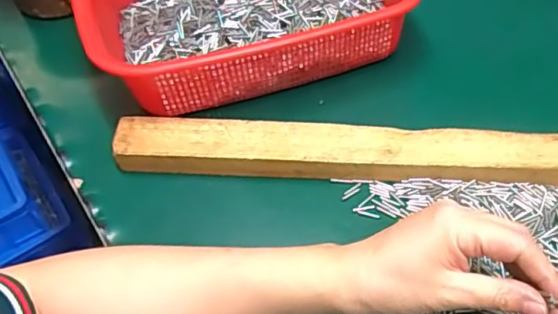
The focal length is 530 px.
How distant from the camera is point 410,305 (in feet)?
0.93

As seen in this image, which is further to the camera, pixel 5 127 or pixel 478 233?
pixel 5 127

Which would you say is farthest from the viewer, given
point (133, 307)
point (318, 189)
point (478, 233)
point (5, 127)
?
point (5, 127)

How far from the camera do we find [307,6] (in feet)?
1.64

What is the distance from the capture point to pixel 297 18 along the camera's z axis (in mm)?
495

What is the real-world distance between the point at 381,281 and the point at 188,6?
0.35m

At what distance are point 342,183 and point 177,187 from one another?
5.26 inches

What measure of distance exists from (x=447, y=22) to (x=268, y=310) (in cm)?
38.6

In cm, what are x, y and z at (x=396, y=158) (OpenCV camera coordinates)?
(9.4, 0.2, 41.4)

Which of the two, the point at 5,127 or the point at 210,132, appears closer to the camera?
the point at 210,132

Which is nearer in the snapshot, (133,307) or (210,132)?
(133,307)

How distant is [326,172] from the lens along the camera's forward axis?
16.86 inches

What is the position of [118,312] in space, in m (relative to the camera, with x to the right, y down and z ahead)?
(-0.092, 0.093, 0.335)

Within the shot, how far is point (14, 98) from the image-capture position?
1225 millimetres

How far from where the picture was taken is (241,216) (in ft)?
1.41

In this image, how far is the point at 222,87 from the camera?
0.47 meters

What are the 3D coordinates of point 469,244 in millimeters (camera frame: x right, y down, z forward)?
(102, 47, 272)

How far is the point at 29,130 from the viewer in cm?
125.2

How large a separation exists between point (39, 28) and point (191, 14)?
0.17 metres

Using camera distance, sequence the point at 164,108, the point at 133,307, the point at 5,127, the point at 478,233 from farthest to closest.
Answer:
the point at 5,127, the point at 164,108, the point at 133,307, the point at 478,233

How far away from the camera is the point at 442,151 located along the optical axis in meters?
0.41

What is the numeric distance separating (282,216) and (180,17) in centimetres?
22.6

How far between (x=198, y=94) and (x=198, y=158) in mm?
65
